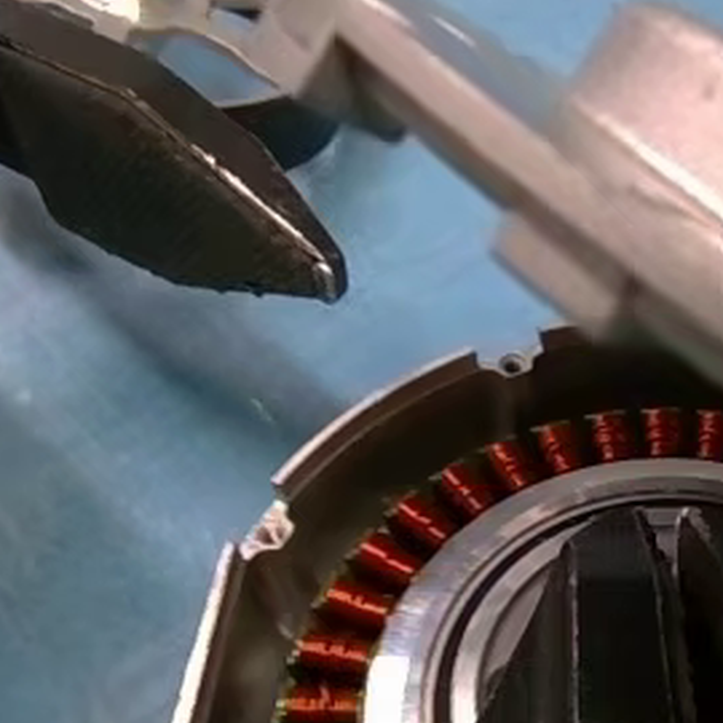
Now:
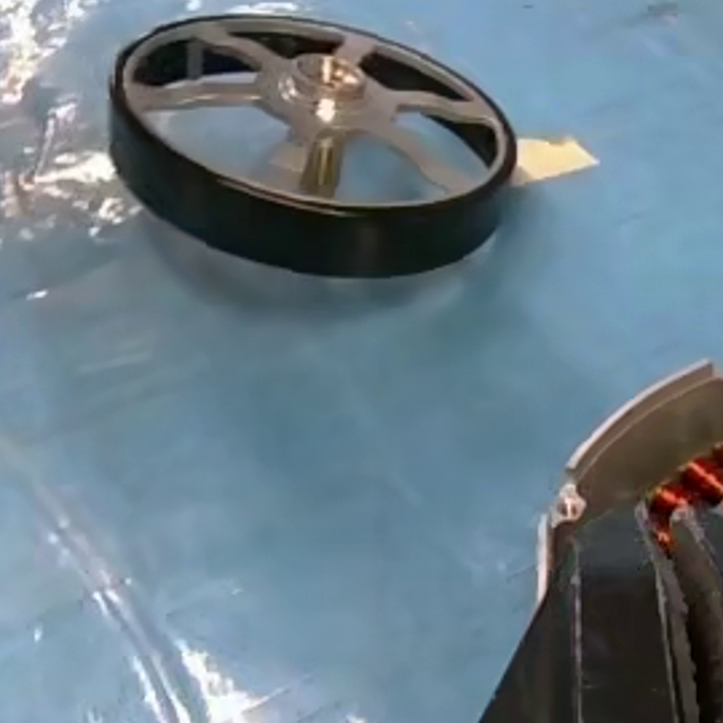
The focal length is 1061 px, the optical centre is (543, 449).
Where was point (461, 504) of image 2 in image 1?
hidden
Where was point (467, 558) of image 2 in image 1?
hidden
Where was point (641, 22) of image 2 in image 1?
out of view
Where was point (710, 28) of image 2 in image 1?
out of view
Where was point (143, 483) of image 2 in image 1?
out of view
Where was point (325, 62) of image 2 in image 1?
out of view
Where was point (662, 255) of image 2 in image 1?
hidden
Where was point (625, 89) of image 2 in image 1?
out of view
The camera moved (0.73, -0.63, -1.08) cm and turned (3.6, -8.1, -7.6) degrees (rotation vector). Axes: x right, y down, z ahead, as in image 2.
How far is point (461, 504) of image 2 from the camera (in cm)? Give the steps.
Same point in image 1: hidden, so can't triangulate
Estimated depth ≈ 17.6 cm
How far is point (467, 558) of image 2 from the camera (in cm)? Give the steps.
Same point in image 1: hidden, so can't triangulate
Estimated depth ≈ 16.8 cm
